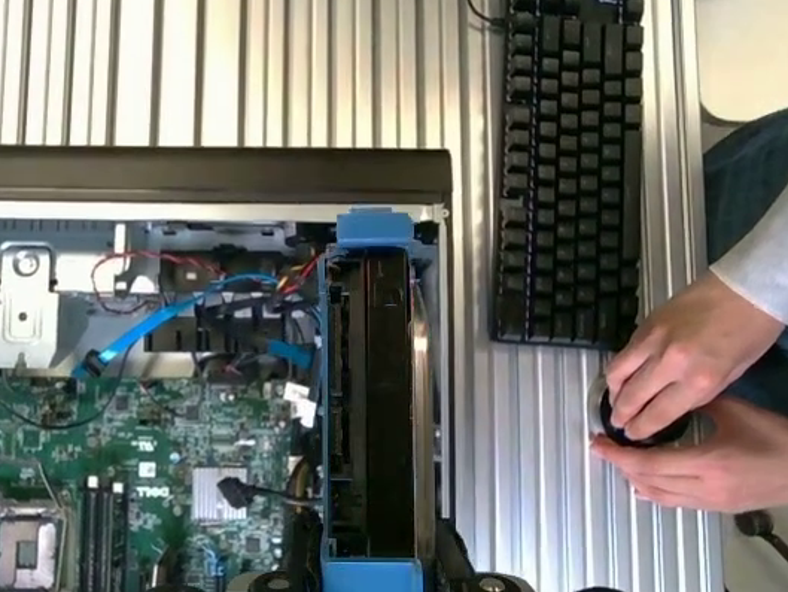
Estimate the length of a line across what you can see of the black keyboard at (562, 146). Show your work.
Actual span ≈ 11.9 cm
Edge pixels: (503, 144), (640, 150)
Span in the image = sqrt((640 - 503)^2 + (150 - 144)^2) = 137 px
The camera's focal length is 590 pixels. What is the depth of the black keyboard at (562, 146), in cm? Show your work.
Distance from the camera = focal length * actual span / span in the image = 590 * 11.9 / 137 = 51.2 cm
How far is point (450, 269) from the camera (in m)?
0.350
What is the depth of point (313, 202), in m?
0.351
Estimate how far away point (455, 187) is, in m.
0.529
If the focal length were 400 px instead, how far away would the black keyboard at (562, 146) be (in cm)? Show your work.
Distance from the camera = focal length * actual span / span in the image = 400 * 11.9 / 137 = 34.7 cm
